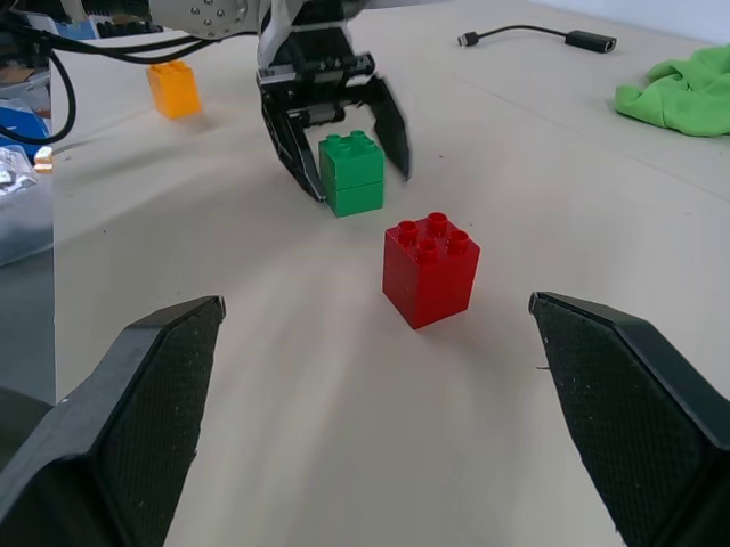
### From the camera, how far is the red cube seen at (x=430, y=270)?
About 19 cm

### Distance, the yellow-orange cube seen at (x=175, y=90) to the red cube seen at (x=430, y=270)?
About 31 cm

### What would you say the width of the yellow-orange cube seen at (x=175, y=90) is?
About 4 cm

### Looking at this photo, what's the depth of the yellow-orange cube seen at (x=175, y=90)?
About 38 cm

